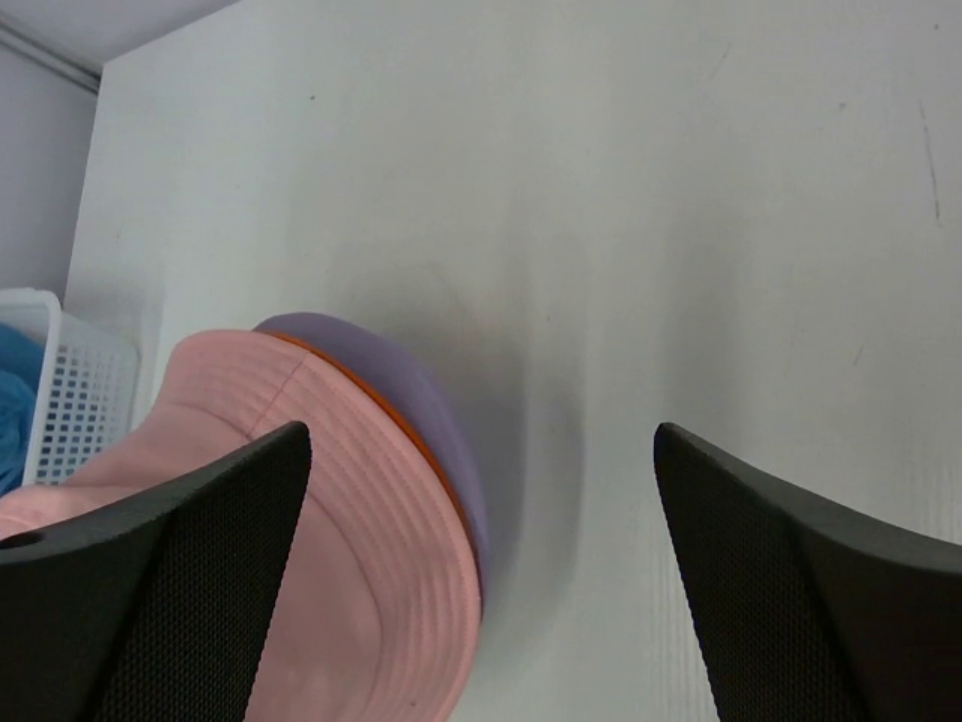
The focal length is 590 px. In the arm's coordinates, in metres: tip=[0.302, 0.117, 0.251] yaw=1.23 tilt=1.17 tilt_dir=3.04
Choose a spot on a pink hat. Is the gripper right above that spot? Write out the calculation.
Pink hat: at (334, 542)
Where the gripper would land: (683, 466)
Offset right in the image ~ -0.110 m
Offset up in the image ~ -0.035 m
Image right, in the arm's axes = (cos(yaw), sin(yaw)) = (cos(1.23), sin(1.23)) = (0.334, 0.942)
Image up, in the arm's axes = (-sin(yaw), cos(yaw)) = (-0.942, 0.334)
Move = offset right * image right + offset up * image up = -0.110 * (0.334, 0.942) + (-0.035) * (-0.942, 0.334) = (-0.004, -0.115) m
New position = tip + move = (0.302, 0.117) + (-0.004, -0.115) = (0.298, 0.002) m
Distance to move = sqrt((-0.004)**2 + (-0.115)**2) = 0.115 m
Lined up (within 0.02 m)? 0.115 >= 0.02, so no
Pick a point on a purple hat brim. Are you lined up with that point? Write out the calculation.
Purple hat brim: at (406, 367)
Where the gripper would land: (683, 466)
Offset right in the image ~ -0.106 m
Offset up in the image ~ 0.048 m
Image right, in the arm's axes = (cos(yaw), sin(yaw)) = (cos(1.23), sin(1.23)) = (0.334, 0.942)
Image up, in the arm's axes = (-sin(yaw), cos(yaw)) = (-0.942, 0.334)
Move = offset right * image right + offset up * image up = -0.106 * (0.334, 0.942) + 0.048 * (-0.942, 0.334) = (-0.081, -0.084) m
New position = tip + move = (0.302, 0.117) + (-0.081, -0.084) = (0.221, 0.033) m
Distance to move = sqrt((-0.081)**2 + (-0.084)**2) = 0.117 m
Lined up (within 0.02 m)? 0.117 >= 0.02, so no
